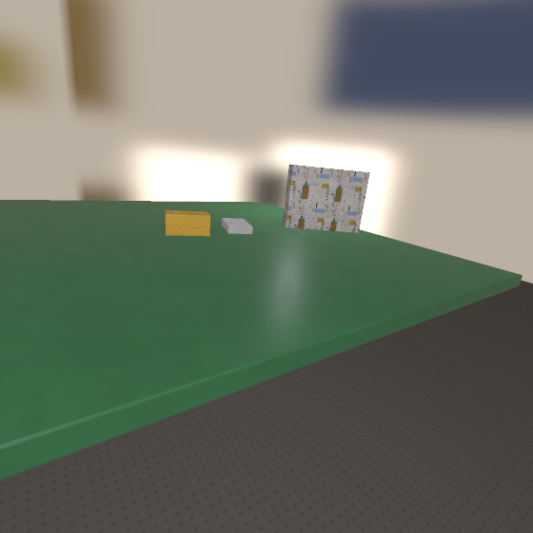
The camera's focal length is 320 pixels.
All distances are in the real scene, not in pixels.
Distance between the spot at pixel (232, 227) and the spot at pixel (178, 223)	15.1 cm
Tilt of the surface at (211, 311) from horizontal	0 degrees
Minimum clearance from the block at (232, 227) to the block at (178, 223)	5.6 cm
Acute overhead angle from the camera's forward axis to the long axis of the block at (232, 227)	18 degrees
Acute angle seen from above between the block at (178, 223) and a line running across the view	17 degrees
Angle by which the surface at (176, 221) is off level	90 degrees
